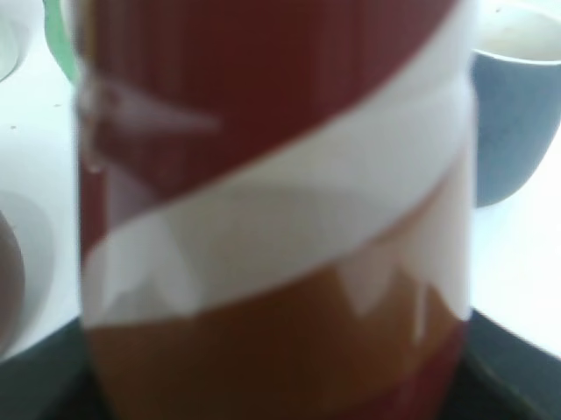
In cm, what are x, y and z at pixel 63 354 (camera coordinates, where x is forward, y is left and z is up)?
(7.2, 3.6, -2.7)

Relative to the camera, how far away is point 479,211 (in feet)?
0.731

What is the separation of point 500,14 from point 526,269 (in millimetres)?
129

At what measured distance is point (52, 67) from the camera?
11.28 inches

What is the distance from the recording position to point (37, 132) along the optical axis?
0.784 feet

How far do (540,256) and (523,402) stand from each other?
0.171m

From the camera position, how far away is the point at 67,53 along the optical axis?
25.4 centimetres

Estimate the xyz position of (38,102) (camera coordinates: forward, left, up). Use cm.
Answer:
(25.9, 14.6, 5.5)

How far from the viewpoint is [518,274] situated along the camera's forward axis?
7.74 inches

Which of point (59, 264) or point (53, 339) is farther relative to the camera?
point (59, 264)

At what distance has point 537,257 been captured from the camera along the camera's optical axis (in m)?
0.205

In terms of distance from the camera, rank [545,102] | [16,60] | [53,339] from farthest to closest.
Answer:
[16,60] → [545,102] → [53,339]

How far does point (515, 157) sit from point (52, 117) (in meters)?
0.245

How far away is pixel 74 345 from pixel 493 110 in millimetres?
172

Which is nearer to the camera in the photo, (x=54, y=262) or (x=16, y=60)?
(x=54, y=262)

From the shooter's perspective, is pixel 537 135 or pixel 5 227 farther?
pixel 537 135

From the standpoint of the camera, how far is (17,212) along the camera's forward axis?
7.78 inches

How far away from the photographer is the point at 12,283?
0.144 meters

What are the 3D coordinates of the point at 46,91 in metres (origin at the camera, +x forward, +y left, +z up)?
(0.268, 0.145, 0.063)

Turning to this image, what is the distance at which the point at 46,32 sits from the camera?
0.255 metres

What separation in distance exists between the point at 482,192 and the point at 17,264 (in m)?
0.198

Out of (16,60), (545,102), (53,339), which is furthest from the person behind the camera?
(16,60)

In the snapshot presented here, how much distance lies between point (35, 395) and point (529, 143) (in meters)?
0.201
